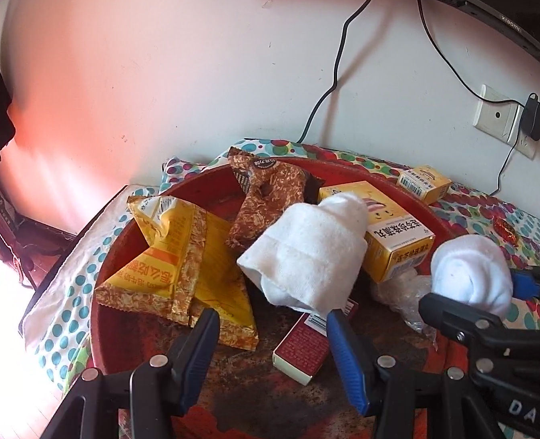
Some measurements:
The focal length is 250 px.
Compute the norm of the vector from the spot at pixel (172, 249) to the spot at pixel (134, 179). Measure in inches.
Approx. 22.6 inches.
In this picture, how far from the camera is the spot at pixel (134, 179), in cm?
Approx. 59.8 centimetres.
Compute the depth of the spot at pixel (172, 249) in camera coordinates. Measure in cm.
Approx. 13.4 centimetres.
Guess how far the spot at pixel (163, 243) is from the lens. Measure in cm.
Approx. 13.4 centimetres.
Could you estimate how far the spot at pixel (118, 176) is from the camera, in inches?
Approx. 23.9 inches.
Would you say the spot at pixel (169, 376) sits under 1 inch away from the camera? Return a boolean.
False
